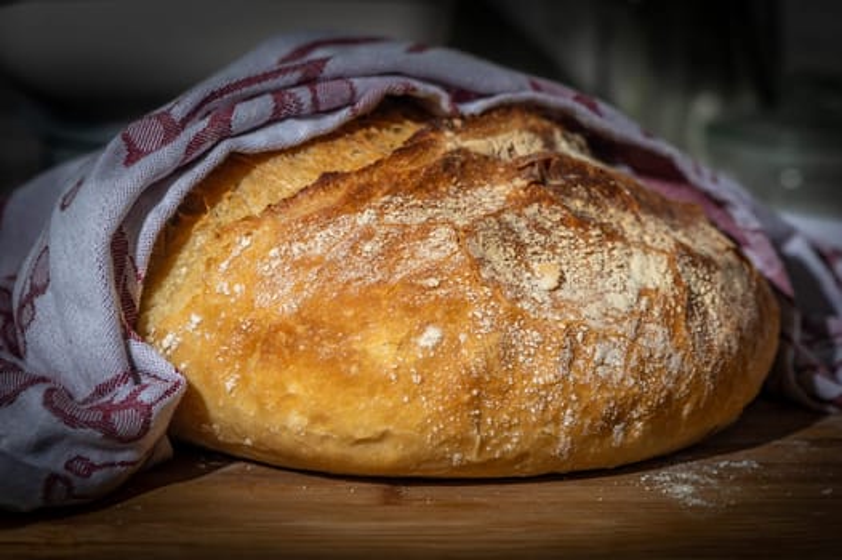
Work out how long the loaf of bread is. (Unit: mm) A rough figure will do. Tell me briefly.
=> 245mm or so.
